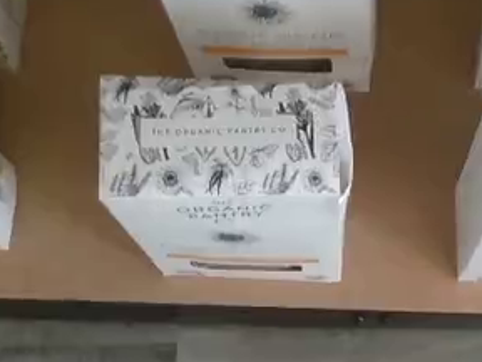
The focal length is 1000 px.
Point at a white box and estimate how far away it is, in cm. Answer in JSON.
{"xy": [225, 178], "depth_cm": 49.2}
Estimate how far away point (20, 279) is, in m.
0.67
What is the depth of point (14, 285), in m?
0.67
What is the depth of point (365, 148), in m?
0.69
